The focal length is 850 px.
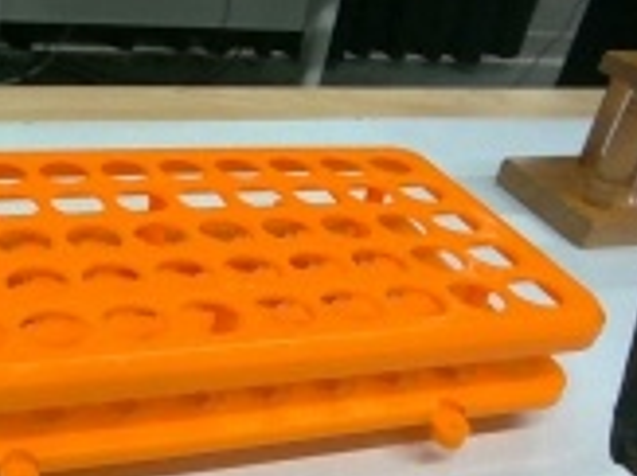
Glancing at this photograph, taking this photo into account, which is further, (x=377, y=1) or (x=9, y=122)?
(x=377, y=1)

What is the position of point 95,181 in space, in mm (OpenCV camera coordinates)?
(-78, -20, 292)

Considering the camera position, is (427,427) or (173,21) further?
(173,21)

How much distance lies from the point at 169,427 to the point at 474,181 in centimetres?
29.1

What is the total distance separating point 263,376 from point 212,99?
358 mm

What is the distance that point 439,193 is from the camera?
13.65 inches

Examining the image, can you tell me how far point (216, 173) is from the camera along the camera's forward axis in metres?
0.319

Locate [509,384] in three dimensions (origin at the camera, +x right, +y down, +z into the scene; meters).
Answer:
(0.059, 0.047, 0.292)

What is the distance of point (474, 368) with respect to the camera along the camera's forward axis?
285mm

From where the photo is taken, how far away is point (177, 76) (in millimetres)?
2226

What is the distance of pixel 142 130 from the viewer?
454 mm

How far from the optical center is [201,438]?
23.9 centimetres

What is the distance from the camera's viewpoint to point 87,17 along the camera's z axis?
5.805ft

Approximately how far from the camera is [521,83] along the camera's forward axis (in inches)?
109.65

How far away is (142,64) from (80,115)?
1822mm

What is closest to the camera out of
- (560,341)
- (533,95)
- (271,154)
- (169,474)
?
(169,474)

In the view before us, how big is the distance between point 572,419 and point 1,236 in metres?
0.208

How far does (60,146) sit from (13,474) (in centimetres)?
24.0

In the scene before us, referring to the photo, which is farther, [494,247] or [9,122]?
[9,122]

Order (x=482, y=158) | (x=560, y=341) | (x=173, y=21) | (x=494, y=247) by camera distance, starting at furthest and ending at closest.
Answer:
(x=173, y=21) > (x=482, y=158) > (x=494, y=247) > (x=560, y=341)

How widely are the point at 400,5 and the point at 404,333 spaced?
97.92 inches

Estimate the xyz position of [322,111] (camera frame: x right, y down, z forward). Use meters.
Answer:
(0.000, -0.085, 0.588)

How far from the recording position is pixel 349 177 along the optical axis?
34.0 centimetres
